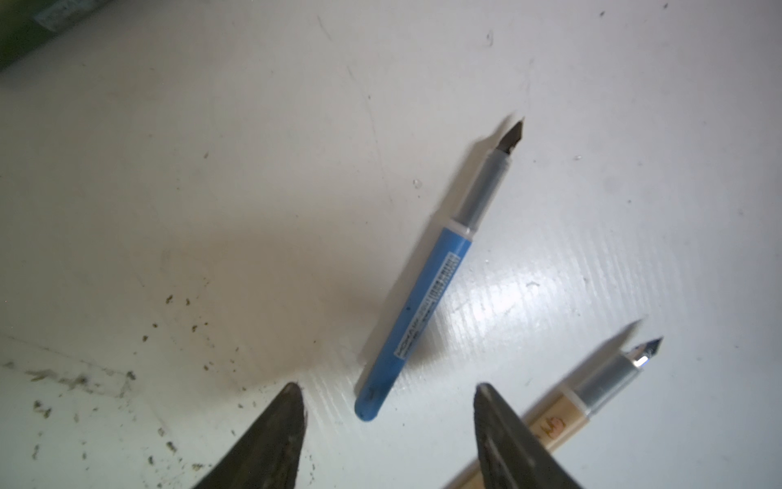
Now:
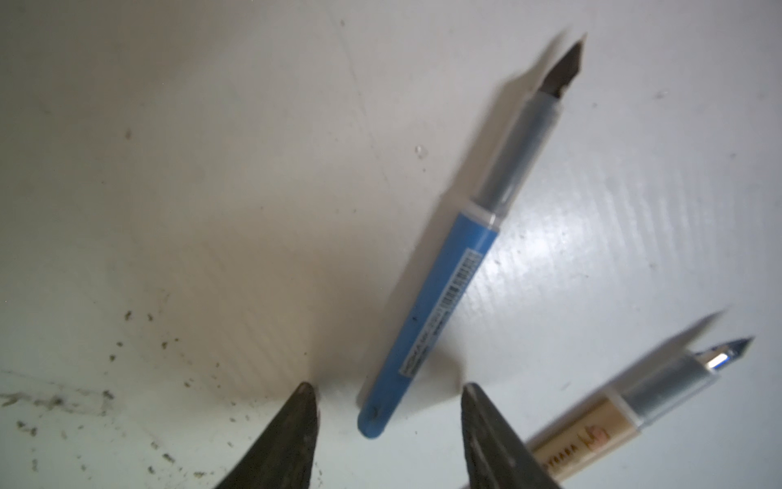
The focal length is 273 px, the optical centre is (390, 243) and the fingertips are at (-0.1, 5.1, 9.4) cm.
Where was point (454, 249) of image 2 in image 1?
[440, 253]
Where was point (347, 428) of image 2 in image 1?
[344, 416]
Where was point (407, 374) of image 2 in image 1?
[401, 356]
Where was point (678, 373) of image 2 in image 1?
[614, 369]
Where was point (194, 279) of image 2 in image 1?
[232, 270]
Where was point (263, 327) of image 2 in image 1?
[282, 315]
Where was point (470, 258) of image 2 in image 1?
[451, 260]
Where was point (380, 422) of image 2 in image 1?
[376, 404]
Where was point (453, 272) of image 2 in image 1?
[438, 270]
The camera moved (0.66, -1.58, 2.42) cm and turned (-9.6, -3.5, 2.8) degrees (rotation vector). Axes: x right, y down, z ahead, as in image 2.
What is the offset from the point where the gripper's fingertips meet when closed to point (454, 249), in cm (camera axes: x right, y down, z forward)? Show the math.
Match in image 1: (440, 253)
Lens distortion: small
Corrected for the turn = (440, 253) rotated by (9.6, 3.5, -2.8) degrees = (457, 204)
Disparity in y = 204 - 249 = -45 px
Pixels from centre = 204 - 243 = -39 px
Depth = (focal length * move down - pixels from centre * move ahead) / disparity = (273 * (-1.58) - (-39) * 2.42) / (-45) = (-431.34 - (-94.38)) / (-45) = -336.96 / (-45) = 7.5 cm
Right of the camera = (x - centre x) * depth / focal length = (454 - 390) * 7.5 / 273 = 1.8 cm
Down from the camera = (y - centre y) * depth / focal length = (249 - 243) * 7.5 / 273 = 0.2 cm
Offset = (right, down, depth) - fingertips = (1.8, 0.2, 7.5) - (-0.1, 5.1, 9.4) = (1.9, -4.9, -1.9) cm
Between the fingers? no
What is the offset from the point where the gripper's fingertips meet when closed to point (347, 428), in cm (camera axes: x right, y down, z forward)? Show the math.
Match in image 1: (344, 416)
Lens distortion: small
Corrected for the turn = (344, 416) rotated by (9.6, 3.5, -2.8) degrees = (371, 358)
Disparity in y = 358 - 428 = -70 px
Pixels from centre = 358 - 243 = 115 px
Depth = (focal length * move down - pixels from centre * move ahead) / disparity = (273 * (-1.58) - 115 * 2.42) / (-70) = (-431.34 - 278.3) / (-70) = -709.64 / (-70) = 10.1 cm
Right of the camera ~ -1.6 cm
Down from the camera ~ 6.4 cm
Offset = (right, down, depth) - fingertips = (-1.6, 6.4, 10.1) - (-0.1, 5.1, 9.4) = (-1.5, 1.3, 0.7) cm
Between the fingers? maybe
